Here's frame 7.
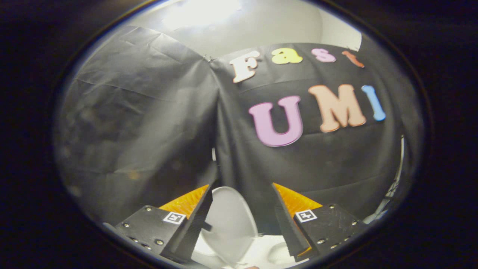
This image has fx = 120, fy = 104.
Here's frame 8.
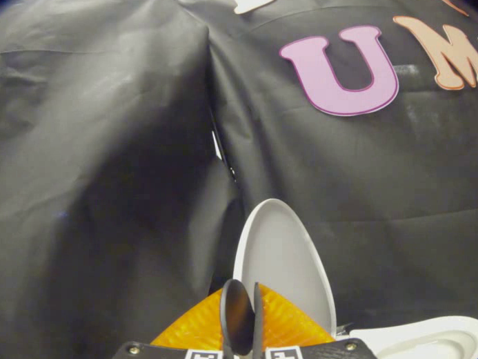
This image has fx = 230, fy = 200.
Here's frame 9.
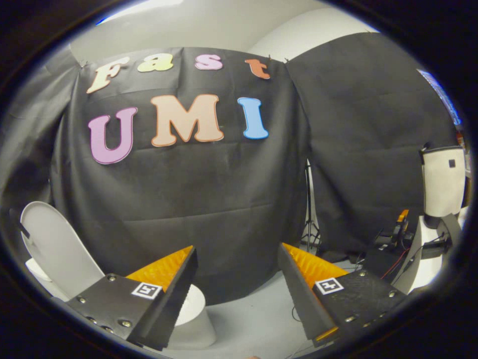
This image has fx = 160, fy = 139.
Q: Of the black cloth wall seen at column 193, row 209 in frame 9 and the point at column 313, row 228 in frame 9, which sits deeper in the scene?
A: point at column 313, row 228 in frame 9
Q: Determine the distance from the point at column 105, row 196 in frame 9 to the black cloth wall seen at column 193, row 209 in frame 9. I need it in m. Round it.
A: 0.48
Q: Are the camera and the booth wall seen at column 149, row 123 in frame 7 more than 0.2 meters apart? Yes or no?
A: Yes.
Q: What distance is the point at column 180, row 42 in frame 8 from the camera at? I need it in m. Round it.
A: 0.53
